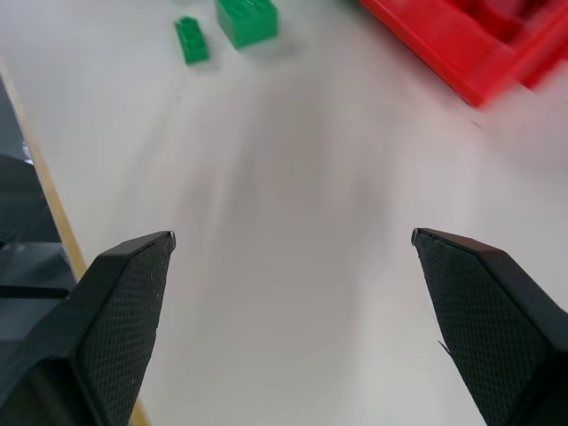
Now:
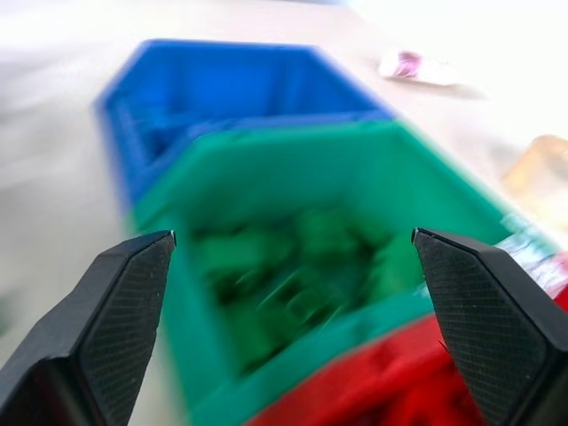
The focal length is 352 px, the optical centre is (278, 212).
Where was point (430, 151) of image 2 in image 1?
out of view
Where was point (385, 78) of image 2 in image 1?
out of view
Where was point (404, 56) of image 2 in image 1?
out of view
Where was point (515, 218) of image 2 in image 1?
out of view
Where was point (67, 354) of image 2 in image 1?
on the gripper
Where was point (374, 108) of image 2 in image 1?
out of view
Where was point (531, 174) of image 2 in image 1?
out of view
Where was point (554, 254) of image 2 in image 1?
out of view
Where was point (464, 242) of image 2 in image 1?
on the gripper
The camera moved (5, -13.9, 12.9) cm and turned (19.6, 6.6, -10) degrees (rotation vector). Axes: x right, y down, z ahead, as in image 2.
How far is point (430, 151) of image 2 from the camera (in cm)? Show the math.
Match in image 1: out of view, so can't triangulate
Depth by eye ~ 21.9 cm
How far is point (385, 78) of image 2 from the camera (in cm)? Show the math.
Match in image 1: out of view, so can't triangulate
Depth by eye ~ 52.6 cm
